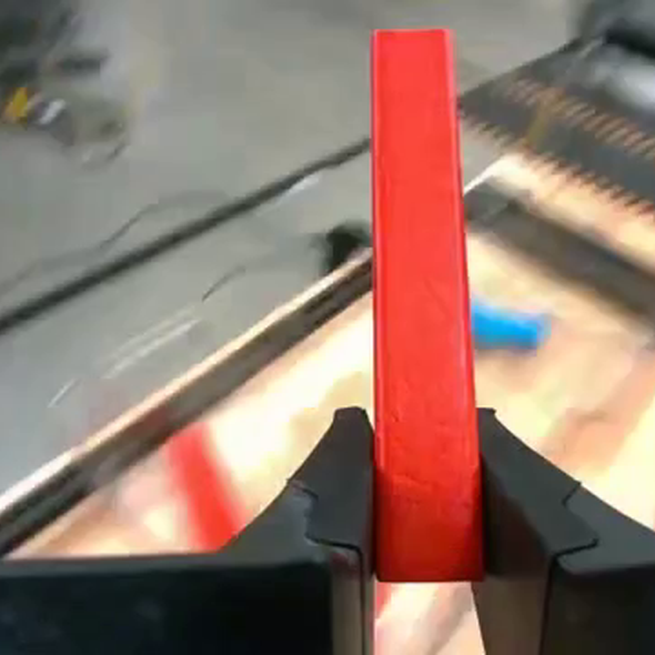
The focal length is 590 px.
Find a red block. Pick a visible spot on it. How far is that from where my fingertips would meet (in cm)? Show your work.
Where the fingertips would meet: at (421, 436), depth ≈ 11.0 cm
Red block: at (428, 535), depth ≈ 8.1 cm
Ahead = object depth − fingertip depth = 8.1 − 11.0 = -2.9 cm
Right of the fingertips ≈ -0.2 cm
Down from the fingertips ≈ 0.9 cm
Total distance = √(ahead² + right² + down²) = √((-2.9)² + (-0.2)² + 0.9²) = 3.0 cm
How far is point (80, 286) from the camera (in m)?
1.727
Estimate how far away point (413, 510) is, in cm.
8.1
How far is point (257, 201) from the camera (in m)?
2.106
